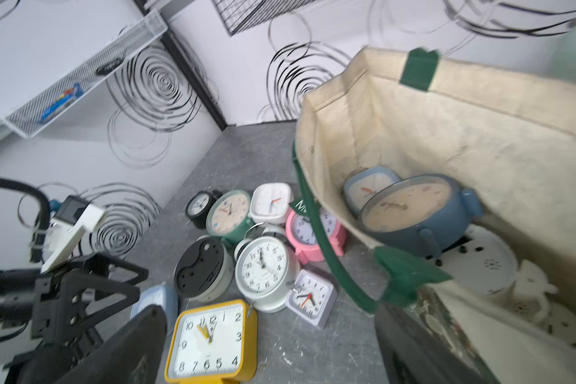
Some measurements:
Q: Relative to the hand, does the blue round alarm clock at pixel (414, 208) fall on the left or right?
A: Confirmed: right.
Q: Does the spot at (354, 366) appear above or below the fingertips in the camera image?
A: The spot at (354, 366) appears below the fingertips in the camera image.
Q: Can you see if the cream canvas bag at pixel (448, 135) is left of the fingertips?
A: no
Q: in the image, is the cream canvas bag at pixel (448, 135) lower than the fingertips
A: No.
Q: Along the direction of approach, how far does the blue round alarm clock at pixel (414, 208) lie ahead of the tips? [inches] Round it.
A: The blue round alarm clock at pixel (414, 208): 7in.
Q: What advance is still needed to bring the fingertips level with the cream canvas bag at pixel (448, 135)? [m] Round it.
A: Approximately 0.19m.
